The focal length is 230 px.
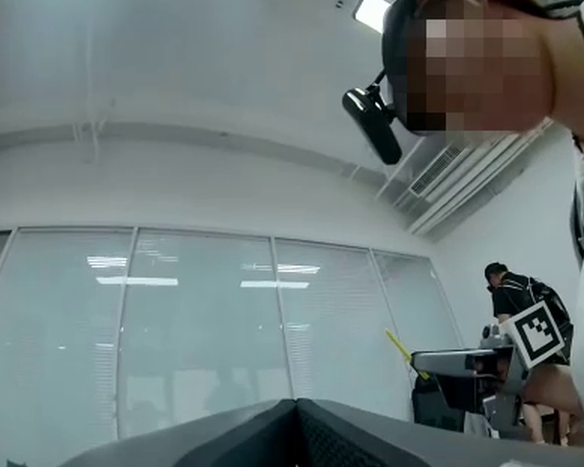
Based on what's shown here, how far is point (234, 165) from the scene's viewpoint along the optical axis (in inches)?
96.28

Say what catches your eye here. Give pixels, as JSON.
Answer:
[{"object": "knife", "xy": [400, 347]}]

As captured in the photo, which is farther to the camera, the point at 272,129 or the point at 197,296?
the point at 272,129

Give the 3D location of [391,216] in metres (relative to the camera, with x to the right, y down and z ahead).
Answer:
(1.357, -0.264, 3.009)

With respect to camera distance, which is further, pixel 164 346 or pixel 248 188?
pixel 248 188

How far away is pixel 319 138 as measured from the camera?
2.474 metres

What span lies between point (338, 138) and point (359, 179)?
81.3 centimetres

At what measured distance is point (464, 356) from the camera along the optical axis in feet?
0.663

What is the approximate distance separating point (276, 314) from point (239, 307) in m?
0.277

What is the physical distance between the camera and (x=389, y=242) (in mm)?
2622

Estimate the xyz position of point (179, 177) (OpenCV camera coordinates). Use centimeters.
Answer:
(-104.9, -55.2, 206.4)

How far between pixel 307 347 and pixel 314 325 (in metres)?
0.193

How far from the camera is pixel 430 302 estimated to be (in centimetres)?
226.8

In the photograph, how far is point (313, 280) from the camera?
1.865 metres

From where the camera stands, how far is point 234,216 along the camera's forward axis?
78.24 inches

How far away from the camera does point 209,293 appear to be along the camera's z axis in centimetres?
148.0

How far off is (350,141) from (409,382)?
8.392ft
